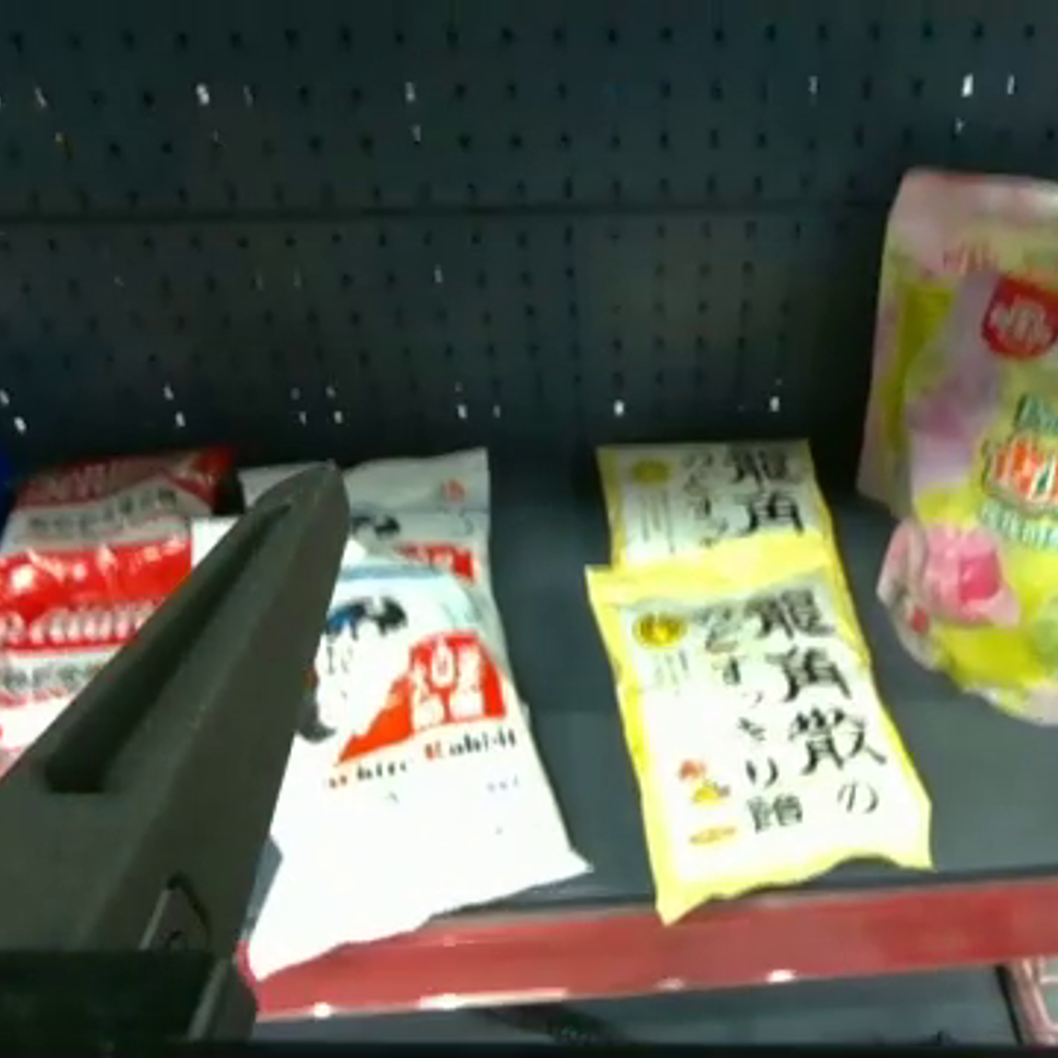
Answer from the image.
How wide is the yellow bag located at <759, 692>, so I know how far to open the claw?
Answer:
103mm
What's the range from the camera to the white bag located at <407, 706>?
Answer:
361mm
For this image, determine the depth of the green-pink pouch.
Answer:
356mm
